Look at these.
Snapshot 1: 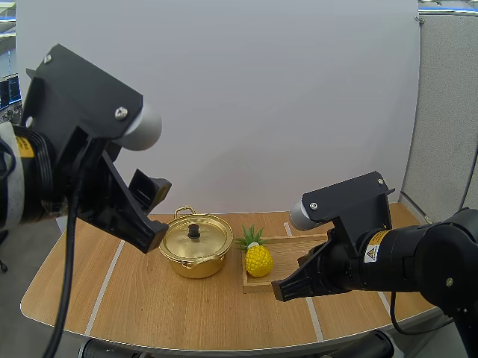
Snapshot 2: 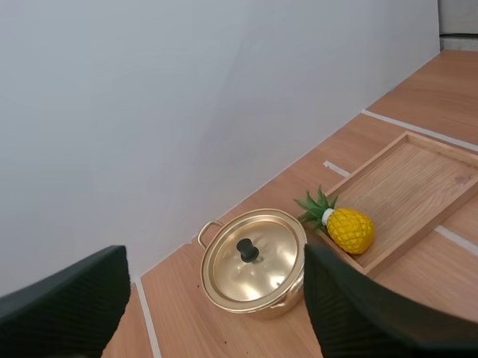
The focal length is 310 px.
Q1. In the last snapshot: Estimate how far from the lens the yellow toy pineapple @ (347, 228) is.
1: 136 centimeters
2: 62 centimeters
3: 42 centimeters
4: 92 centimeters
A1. 3

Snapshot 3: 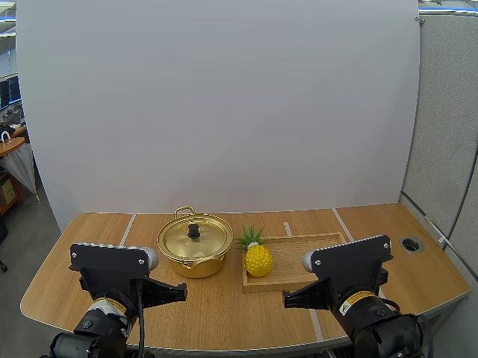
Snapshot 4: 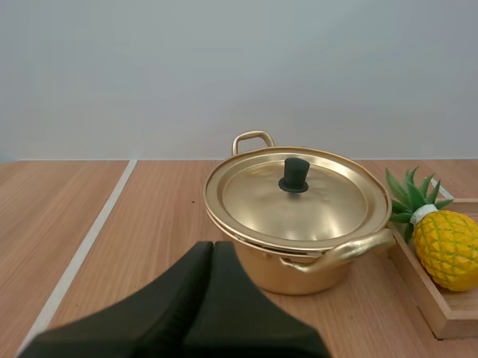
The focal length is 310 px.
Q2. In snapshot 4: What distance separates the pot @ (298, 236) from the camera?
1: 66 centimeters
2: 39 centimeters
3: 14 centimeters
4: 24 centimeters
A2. 4

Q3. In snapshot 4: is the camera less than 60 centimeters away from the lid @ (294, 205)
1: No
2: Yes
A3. 2

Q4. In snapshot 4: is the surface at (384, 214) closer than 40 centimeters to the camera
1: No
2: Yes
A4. 2

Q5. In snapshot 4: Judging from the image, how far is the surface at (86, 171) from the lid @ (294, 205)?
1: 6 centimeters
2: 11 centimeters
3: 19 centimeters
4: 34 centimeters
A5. 4

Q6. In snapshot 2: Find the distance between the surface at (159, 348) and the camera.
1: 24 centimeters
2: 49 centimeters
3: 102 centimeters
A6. 2

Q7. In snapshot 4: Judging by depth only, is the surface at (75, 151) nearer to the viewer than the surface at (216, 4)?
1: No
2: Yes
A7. 1

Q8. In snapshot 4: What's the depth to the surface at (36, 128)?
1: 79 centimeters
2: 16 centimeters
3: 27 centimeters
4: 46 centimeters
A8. 4

